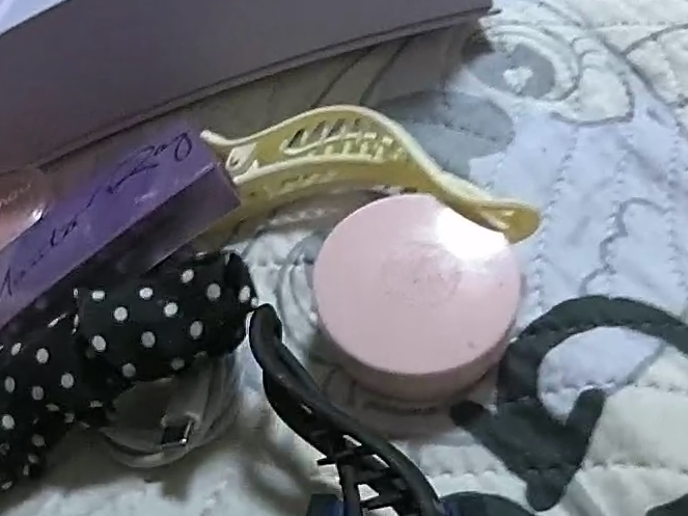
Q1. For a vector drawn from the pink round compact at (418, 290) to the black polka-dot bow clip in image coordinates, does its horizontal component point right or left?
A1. left

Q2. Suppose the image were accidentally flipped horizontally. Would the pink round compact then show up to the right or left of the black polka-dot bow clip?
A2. left

